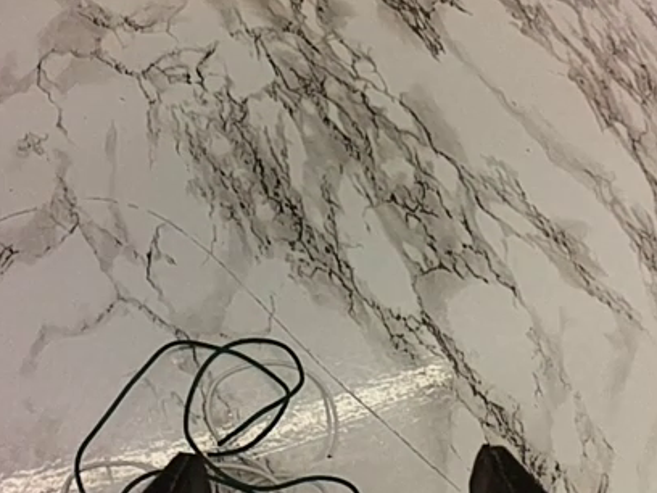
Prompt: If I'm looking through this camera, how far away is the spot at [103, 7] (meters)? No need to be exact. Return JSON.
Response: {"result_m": 0.29}

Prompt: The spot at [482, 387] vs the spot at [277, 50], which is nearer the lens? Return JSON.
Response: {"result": "spot at [482, 387]"}

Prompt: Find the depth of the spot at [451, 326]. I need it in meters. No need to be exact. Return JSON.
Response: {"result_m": 0.25}

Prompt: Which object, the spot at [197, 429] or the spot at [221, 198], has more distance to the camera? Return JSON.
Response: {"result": "spot at [221, 198]"}

